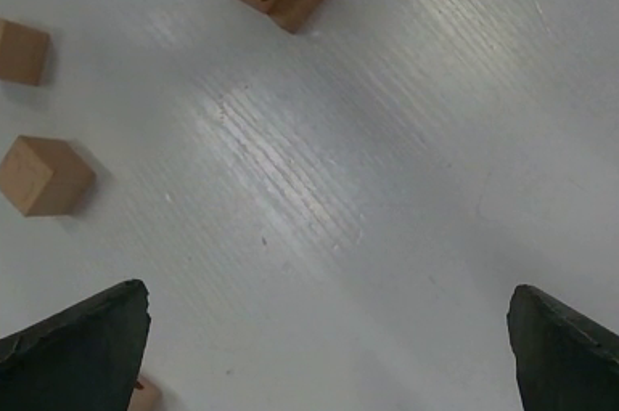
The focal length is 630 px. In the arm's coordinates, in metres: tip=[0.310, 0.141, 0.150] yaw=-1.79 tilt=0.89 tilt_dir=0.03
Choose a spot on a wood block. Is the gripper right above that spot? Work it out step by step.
Wood block: at (145, 400)
Spot straight below the gripper: (433, 255)
Error right in the picture ≈ -0.143 m
Error up in the picture ≈ -0.076 m
Picture right, in the arm's axes = (cos(yaw), sin(yaw)) = (cos(-1.79), sin(-1.79)) = (-0.217, -0.976)
Picture up, in the arm's axes = (-sin(yaw), cos(yaw)) = (0.976, -0.217)
Move = error right * picture right + error up * picture up = -0.143 * (-0.217, -0.976) + (-0.076) * (0.976, -0.217) = (-0.043, 0.156) m
New position = tip + move = (0.310, 0.141) + (-0.043, 0.156) = (0.267, 0.297) m
Length of the move = sqrt((-0.043)^2 + 0.156^2) = 0.162 m
Lined up (within 0.02 m)? 0.162 >= 0.02, so no
